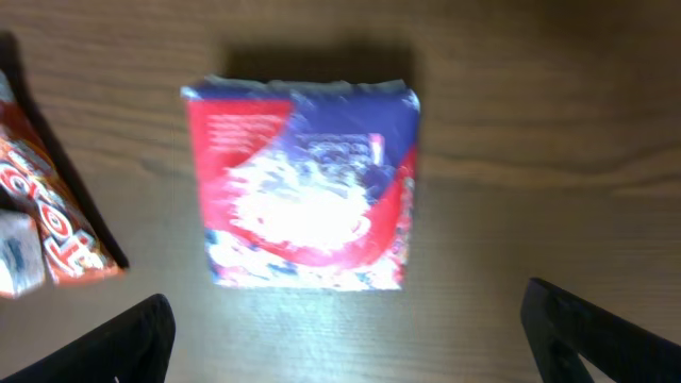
How far to the left or right of where the gripper is pointing is the packet @ x=305, y=145? -> left 0.7 inches
What distance along the pointing axis separates the jaws from the packet @ x=305, y=145? -> 4.3 inches
